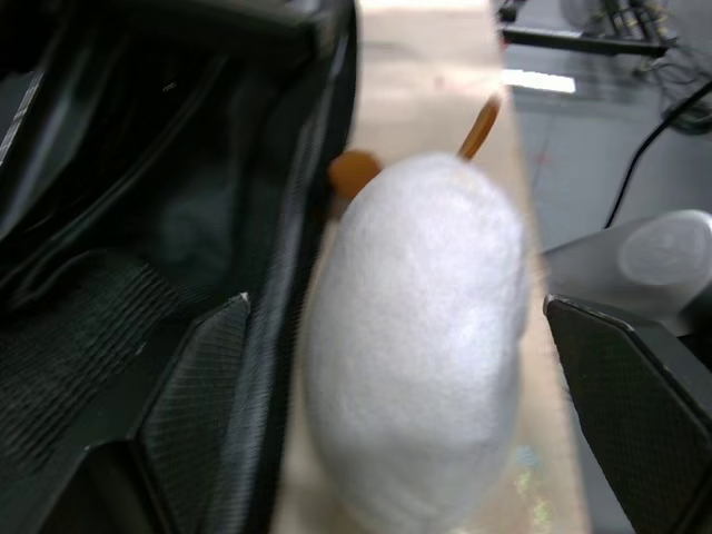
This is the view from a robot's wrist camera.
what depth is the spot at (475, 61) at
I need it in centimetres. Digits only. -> 26.3
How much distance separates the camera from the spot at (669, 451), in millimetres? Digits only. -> 62
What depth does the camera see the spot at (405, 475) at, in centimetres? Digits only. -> 8.6
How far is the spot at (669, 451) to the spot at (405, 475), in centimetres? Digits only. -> 4.5
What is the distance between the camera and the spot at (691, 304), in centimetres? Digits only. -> 30.4
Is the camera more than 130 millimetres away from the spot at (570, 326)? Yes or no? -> no
